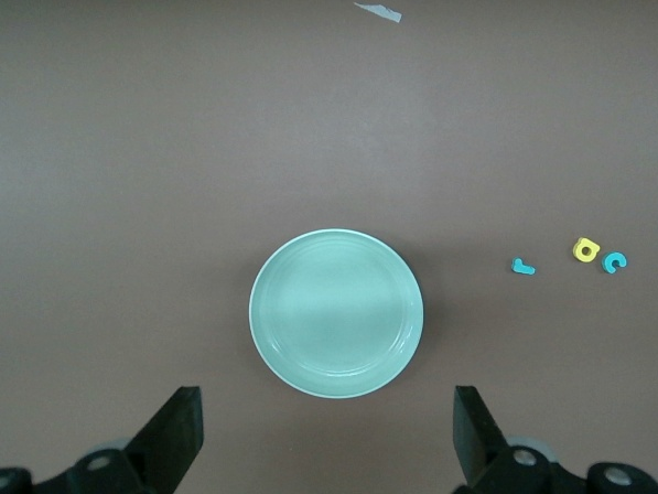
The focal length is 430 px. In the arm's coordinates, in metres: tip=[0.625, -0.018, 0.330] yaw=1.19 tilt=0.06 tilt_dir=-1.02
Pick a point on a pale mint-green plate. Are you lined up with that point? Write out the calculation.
Pale mint-green plate: at (336, 309)
Spot straight below the gripper: (357, 249)
Offset right in the picture ≈ -0.026 m
Offset up in the picture ≈ -0.071 m
Picture right, in the arm's axes = (cos(yaw), sin(yaw)) = (cos(1.19), sin(1.19)) = (0.372, 0.928)
Picture up, in the arm's axes = (-sin(yaw), cos(yaw)) = (-0.928, 0.372)
Move = offset right × picture right + offset up × picture up = -0.026 × (0.372, 0.928) + (-0.071) × (-0.928, 0.372) = (0.056, -0.051) m
Goal = tip + move = (0.625, -0.018) + (0.056, -0.051) = (0.681, -0.069) m
Distance to move = √(0.056² + (-0.051)²) = 0.076 m
Lined up (within 0.02 m)? 0.076 ≥ 0.02, so no
